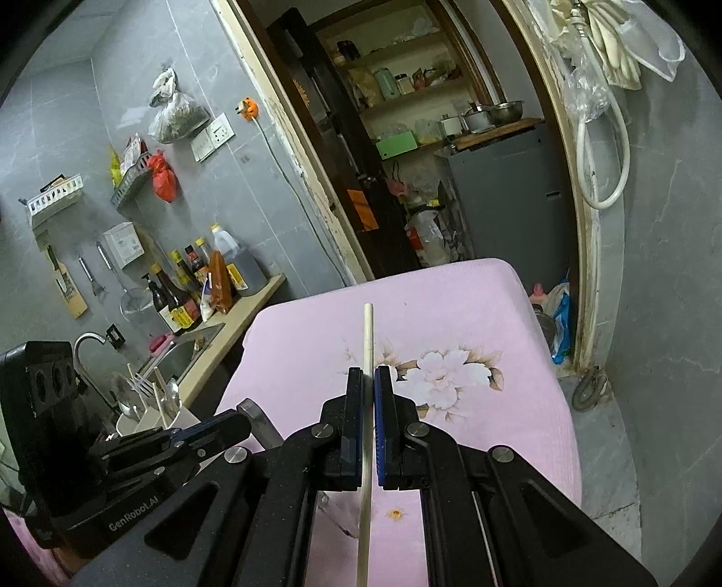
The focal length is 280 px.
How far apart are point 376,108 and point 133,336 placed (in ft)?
6.417

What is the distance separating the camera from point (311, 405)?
0.349m

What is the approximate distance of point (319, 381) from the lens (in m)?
0.383

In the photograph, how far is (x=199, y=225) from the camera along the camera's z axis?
0.833 metres

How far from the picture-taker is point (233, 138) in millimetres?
633

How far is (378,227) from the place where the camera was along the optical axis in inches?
59.90

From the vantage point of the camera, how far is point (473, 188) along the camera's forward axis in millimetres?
913

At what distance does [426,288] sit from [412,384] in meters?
0.179

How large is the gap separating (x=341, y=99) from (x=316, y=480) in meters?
1.658

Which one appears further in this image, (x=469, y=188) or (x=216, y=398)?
(x=469, y=188)

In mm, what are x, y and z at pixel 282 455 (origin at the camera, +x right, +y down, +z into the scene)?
(-23, 42, 67)

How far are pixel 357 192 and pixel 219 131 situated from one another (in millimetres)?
921

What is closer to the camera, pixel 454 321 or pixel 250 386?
pixel 454 321

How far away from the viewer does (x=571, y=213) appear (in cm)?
62.4

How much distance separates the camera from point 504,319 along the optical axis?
0.317m

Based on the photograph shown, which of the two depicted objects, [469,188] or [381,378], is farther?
[469,188]

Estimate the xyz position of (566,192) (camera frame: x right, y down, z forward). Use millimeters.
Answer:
(601, -332, 603)

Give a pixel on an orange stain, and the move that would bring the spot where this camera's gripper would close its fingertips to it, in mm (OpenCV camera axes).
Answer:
[396,513], offset (27, 138, 54)

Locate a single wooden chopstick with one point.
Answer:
(368, 334)
